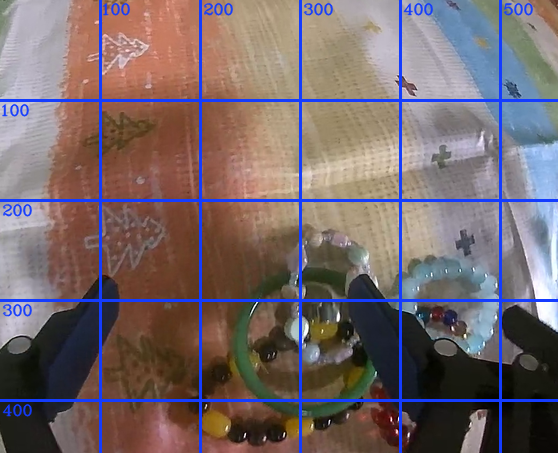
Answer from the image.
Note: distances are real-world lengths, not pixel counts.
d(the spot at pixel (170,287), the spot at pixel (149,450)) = 3 inches
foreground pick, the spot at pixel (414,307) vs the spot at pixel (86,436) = The spot at pixel (86,436)
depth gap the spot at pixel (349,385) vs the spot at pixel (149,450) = 1 inch
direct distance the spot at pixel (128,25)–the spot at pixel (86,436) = 10 inches
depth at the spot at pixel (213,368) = 6 inches
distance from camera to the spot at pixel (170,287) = 6 inches
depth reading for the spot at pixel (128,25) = 7 inches
